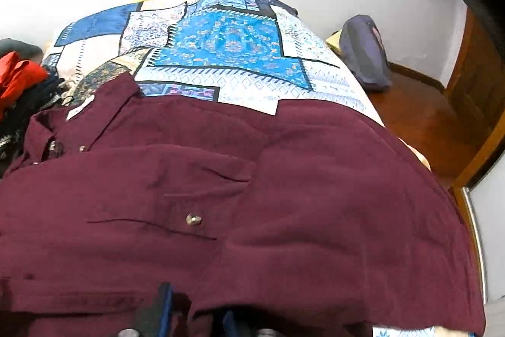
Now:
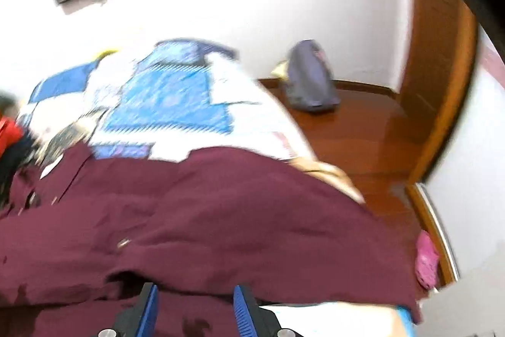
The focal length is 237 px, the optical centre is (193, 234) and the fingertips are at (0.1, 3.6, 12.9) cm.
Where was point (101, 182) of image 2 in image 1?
[152, 127]
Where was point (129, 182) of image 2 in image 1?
[193, 130]
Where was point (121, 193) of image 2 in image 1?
[181, 144]
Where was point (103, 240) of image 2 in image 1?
[160, 211]
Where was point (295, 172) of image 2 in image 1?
[411, 155]
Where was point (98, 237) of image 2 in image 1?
[153, 206]
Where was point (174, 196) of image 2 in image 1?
[278, 161]
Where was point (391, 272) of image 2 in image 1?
[471, 292]
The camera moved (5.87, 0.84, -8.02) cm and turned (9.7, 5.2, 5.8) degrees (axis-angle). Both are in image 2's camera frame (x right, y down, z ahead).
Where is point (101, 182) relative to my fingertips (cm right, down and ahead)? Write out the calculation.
Match in image 1: (152, 127)
Lens distortion: too large to triangulate
Depth ≈ 31.0 cm
Right of the camera ≈ -12.9 cm
Down from the camera ≈ -7.2 cm
From the fingertips = (right, down, depth) − fingertips = (-12.9, -7.2, 31.0) − (0.1, 3.6, 12.9) = (-13.0, -10.8, 18.1) cm
Would the fingertips close on that exact spot? no
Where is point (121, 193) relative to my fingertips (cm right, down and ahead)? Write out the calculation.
Match in image 1: (181, 144)
Lens distortion: too large to triangulate
Depth ≈ 29.4 cm
Right of the camera ≈ -9.4 cm
Down from the camera ≈ -5.3 cm
From the fingertips = (right, down, depth) − fingertips = (-9.4, -5.3, 29.4) − (0.1, 3.6, 12.9) = (-9.5, -8.9, 16.5) cm
Would the fingertips close on that exact spot? no
